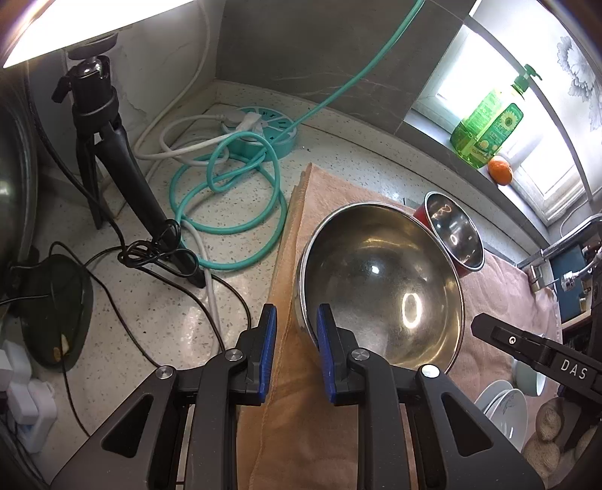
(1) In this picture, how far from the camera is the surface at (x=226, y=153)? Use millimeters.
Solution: About 272 millimeters.
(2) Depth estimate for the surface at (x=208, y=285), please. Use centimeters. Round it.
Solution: About 21 centimeters.
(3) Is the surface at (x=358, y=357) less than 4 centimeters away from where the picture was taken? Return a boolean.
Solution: False
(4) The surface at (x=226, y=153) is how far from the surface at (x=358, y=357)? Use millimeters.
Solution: About 279 millimeters.
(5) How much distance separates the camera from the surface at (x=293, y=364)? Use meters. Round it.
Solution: About 0.17 meters.
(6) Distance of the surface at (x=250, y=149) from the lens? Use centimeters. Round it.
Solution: About 28 centimeters.
